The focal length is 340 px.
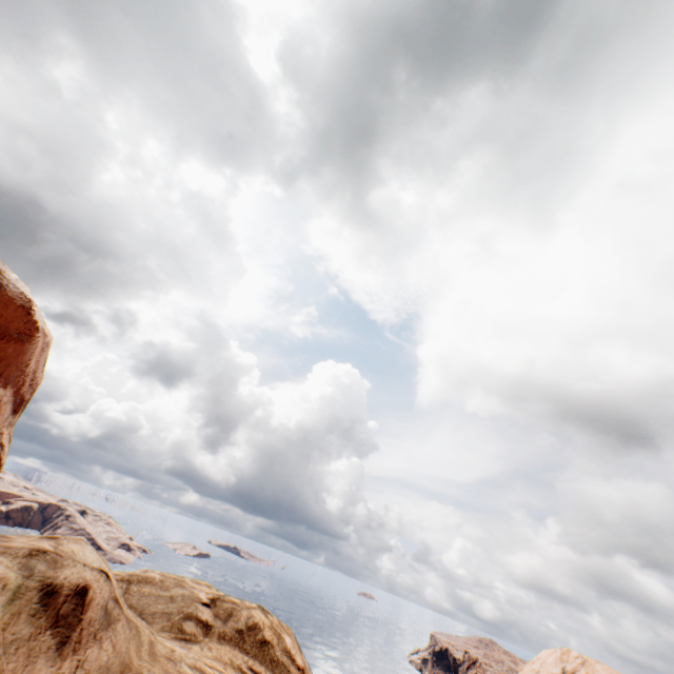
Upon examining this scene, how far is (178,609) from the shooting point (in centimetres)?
750

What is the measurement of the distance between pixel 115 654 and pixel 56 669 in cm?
81

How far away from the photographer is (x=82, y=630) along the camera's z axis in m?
4.72

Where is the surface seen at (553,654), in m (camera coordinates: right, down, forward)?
(32.31, 47.40, 50.31)

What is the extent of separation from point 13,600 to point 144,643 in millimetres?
2158

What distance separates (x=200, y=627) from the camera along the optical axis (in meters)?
7.26

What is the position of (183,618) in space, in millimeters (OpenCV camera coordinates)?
(-3307, 6080, 7273)

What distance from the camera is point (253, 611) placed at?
8.32 meters

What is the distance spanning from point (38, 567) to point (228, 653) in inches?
159

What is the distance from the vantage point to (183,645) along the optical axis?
6.51 metres

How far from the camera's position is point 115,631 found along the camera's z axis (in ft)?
16.8

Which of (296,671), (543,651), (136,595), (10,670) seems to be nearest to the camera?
(10,670)

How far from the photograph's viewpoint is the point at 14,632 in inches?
163

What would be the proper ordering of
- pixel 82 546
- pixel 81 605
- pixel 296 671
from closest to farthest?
pixel 81 605 → pixel 82 546 → pixel 296 671

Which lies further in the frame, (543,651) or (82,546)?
(543,651)

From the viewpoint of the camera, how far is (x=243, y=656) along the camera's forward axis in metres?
6.95

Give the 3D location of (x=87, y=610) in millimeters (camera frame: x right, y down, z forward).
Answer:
(-3655, 4010, 4945)

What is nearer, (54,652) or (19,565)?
(54,652)

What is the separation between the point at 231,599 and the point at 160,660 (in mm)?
3805

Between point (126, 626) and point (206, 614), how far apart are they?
282 cm

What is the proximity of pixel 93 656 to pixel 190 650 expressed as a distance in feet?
7.58

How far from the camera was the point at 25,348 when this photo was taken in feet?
17.0

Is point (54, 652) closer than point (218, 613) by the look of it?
Yes
